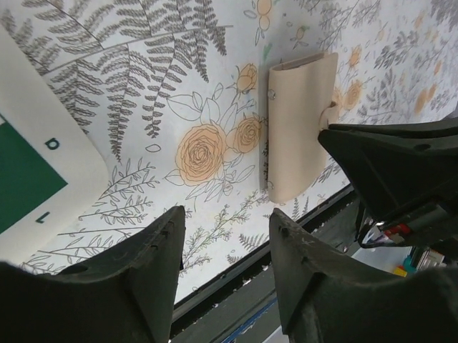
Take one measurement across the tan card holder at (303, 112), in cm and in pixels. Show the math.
Actual size ~ 10.8 cm
Edges: (302, 192), (303, 58)
Size in the image = sqrt((303 - 302)**2 + (192 - 58)**2) = 134 px
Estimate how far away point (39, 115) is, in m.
0.124
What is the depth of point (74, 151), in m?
0.139
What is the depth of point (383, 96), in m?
0.352
